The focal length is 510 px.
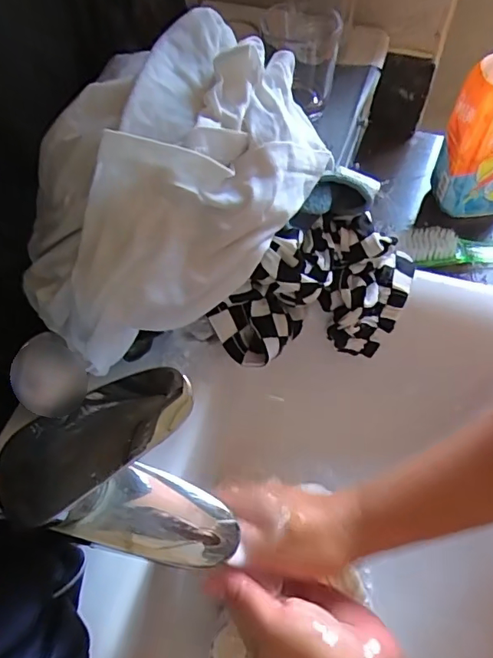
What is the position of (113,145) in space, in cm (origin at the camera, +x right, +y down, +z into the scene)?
(-7.5, -10.3, 28.7)

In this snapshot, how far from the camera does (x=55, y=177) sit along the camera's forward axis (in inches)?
12.53

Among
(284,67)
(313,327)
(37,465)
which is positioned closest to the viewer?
(37,465)

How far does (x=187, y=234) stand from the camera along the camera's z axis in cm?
32.3

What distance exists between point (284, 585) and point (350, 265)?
247mm

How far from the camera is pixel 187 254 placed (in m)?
0.33

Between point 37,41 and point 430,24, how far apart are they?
1.458ft

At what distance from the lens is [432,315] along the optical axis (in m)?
0.45

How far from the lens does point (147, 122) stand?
31.4 cm

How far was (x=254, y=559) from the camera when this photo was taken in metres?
0.31

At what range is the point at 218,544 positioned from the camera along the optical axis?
0.29 meters

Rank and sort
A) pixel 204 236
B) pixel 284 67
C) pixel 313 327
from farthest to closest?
pixel 313 327, pixel 284 67, pixel 204 236

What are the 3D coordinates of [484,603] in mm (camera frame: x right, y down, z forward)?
(175, 203, 378)

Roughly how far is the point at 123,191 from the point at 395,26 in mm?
550

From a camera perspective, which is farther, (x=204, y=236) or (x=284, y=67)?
(x=284, y=67)

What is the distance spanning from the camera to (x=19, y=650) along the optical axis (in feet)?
0.80

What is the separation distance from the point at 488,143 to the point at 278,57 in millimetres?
277

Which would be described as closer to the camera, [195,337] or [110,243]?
[110,243]

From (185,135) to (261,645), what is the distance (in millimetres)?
305

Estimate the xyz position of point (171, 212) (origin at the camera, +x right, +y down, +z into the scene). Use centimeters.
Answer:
(-4.7, -7.2, 31.6)

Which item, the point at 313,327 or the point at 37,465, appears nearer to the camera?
the point at 37,465

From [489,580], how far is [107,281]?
35.0 centimetres

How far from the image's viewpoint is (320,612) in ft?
0.96
